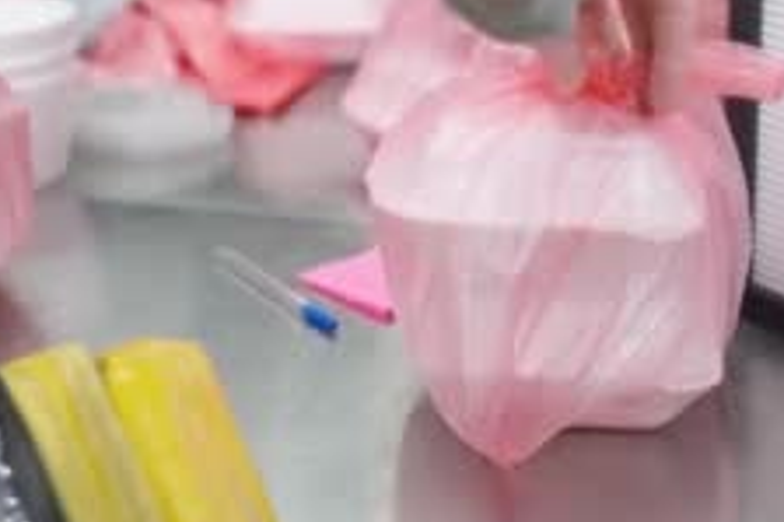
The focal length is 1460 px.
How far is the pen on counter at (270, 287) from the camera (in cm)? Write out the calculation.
Endpoints: (213, 255), (339, 331)
Actual size ≈ 9.5 cm
Size in the image = √((339 − 213)² + (331 − 255)²) = 147 px
Distance from the camera = focal length × actual size ÷ size in the image = 1460 × 9.5 ÷ 147 = 94.4 cm
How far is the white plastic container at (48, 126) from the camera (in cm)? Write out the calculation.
Endpoints: (33, 73), (60, 180)
Actual size ≈ 8.4 cm
Size in the image = √((60 − 33)² + (180 − 73)²) = 110 px
Distance from the camera = focal length × actual size ÷ size in the image = 1460 × 8.4 ÷ 110 = 111.5 cm
